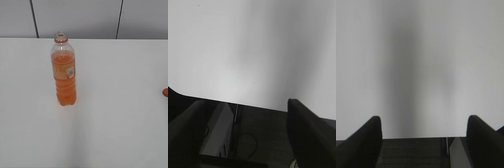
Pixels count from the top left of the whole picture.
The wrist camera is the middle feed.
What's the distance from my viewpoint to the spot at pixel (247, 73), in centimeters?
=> The camera is 28.8 cm from the spot at pixel (247, 73).
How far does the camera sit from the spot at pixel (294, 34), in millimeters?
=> I'd estimate 270 mm.
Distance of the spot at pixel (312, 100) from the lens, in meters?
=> It's 0.294 m away.
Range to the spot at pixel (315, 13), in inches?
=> Roughly 10.3 in from the viewpoint.
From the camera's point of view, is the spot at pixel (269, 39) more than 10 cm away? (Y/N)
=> Y
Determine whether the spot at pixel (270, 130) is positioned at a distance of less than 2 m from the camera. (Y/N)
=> Y
